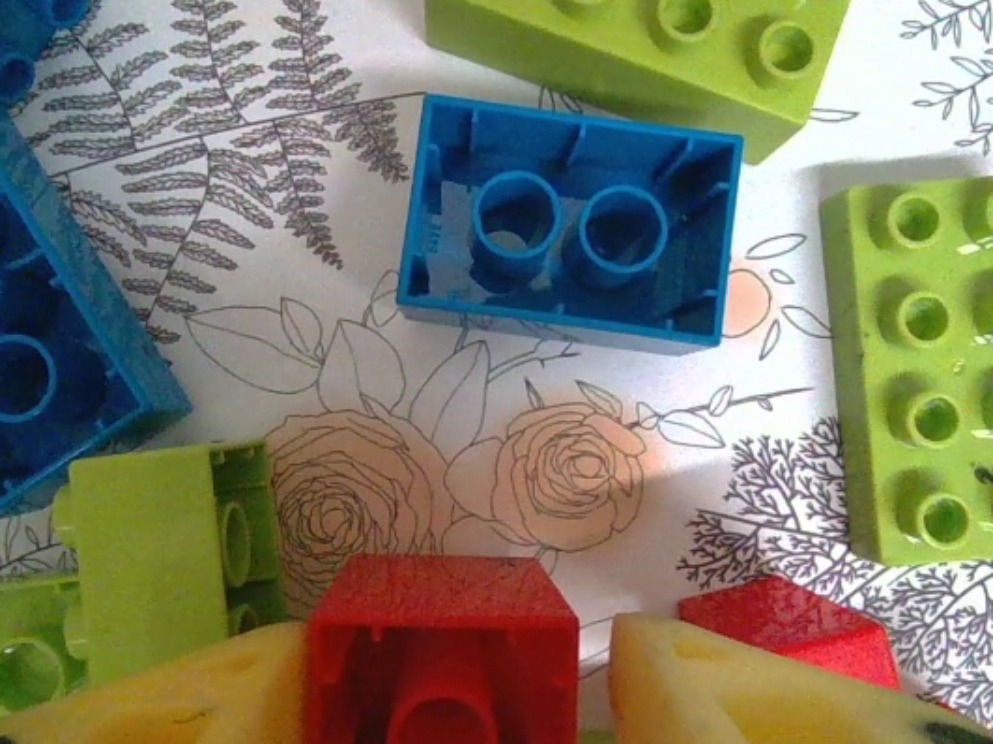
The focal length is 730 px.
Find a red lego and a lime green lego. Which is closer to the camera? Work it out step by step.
Red lego: at (442, 658), depth ~ 8.7 cm
Lime green lego: at (928, 260), depth ~ 11.9 cm
Compare the depths: 8.7 < 11.9
Closer to the camera: red lego
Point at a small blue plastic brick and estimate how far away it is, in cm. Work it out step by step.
Pixel: (584, 227)
Edges: (409, 205), (728, 248)
Size in the image = sqrt((728 - 409)**2 + (248 - 205)**2) = 322 px
Actual size ~ 4.7 cm
Depth = focal length * actual size / size in the image = 730 * 4.7 / 322 = 10.7 cm
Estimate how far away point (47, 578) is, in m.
0.114
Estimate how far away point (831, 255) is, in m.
0.127
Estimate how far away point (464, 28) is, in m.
0.120
